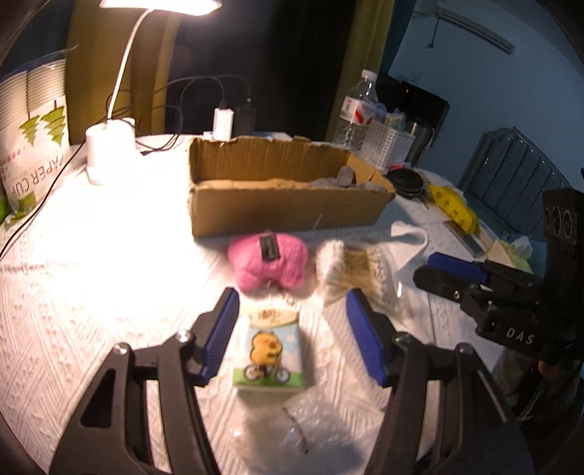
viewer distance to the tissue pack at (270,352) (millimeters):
135
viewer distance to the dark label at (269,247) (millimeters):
201
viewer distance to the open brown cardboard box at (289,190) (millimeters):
213
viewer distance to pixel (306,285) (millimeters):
219
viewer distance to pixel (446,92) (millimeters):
1375
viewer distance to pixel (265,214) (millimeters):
232
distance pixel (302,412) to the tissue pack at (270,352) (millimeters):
46
